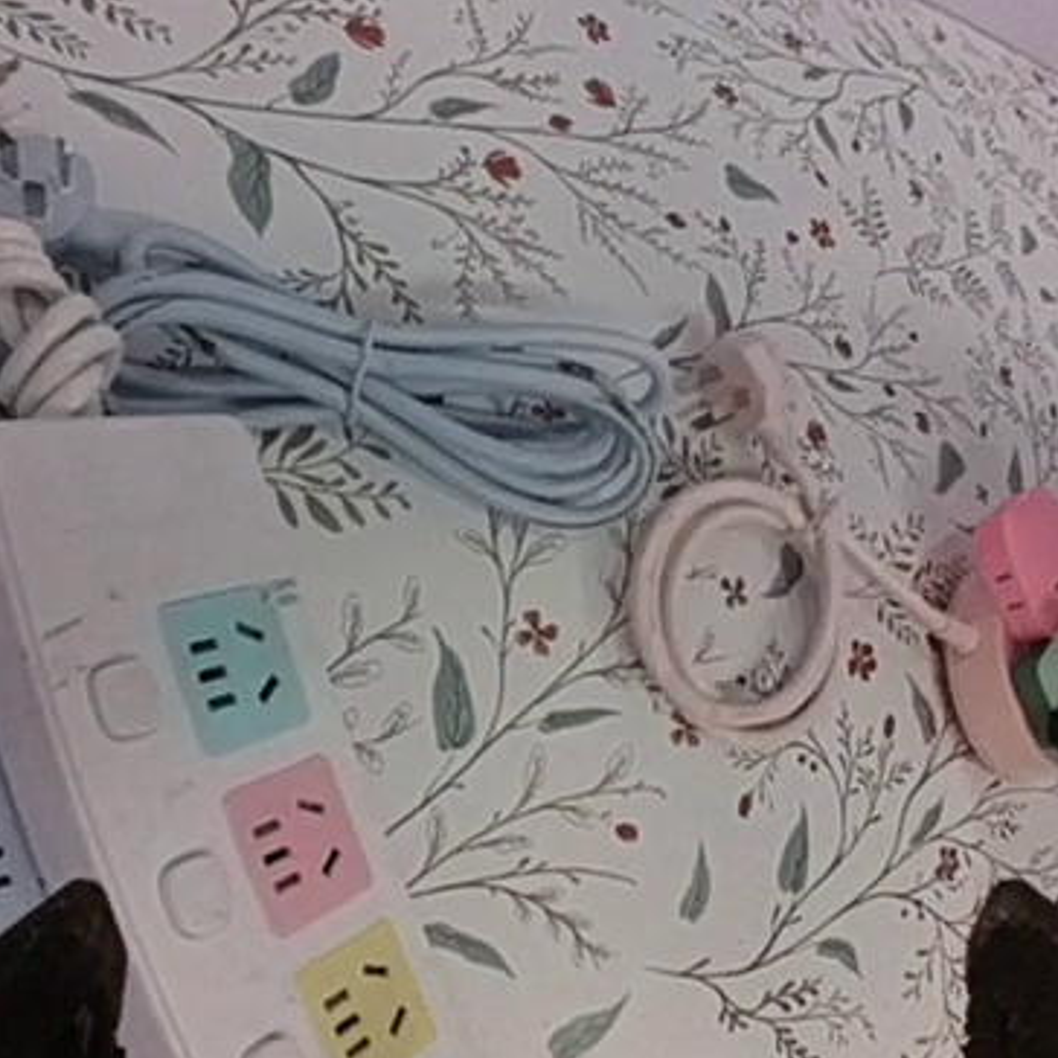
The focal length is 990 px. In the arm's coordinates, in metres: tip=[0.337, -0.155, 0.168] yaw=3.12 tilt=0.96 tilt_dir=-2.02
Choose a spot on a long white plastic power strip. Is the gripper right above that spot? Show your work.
Long white plastic power strip: at (123, 562)
Going straight down, the gripper lands at: (255, 891)
Offset right in the image ≈ -0.034 m
Offset up in the image ≈ 0.065 m
Image right, in the arm's axes = (cos(yaw), sin(yaw)) = (cos(3.12), sin(3.12)) = (-1.000, 0.022)
Image up, in the arm's axes = (-sin(yaw), cos(yaw)) = (-0.022, -1.000)
Move = offset right × image right + offset up × image up = -0.034 × (-1.000, 0.022) + 0.065 × (-0.022, -1.000) = (0.033, -0.066) m
Target = tip + move = (0.337, -0.155) + (0.033, -0.066) = (0.370, -0.221) m
Length of the move = √(0.033² + (-0.066)²) = 0.074 m
Lined up (within 0.02 m)? 0.074 ≥ 0.02, so no
